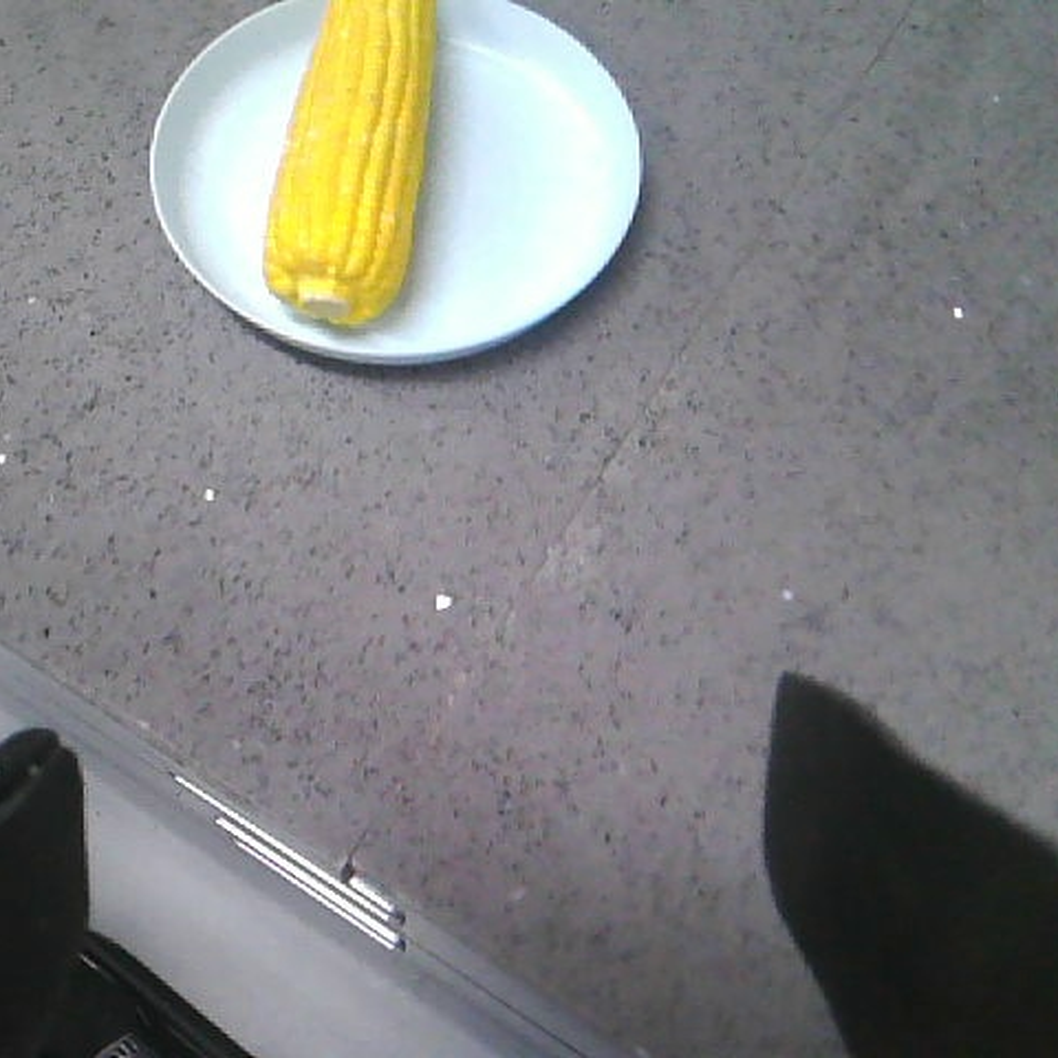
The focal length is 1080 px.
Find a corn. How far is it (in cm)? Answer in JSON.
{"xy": [353, 164], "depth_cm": 37.4}
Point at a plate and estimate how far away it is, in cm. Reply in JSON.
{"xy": [530, 199], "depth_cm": 42.6}
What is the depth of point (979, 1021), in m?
0.080
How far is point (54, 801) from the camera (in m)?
0.107
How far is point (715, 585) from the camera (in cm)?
35.9
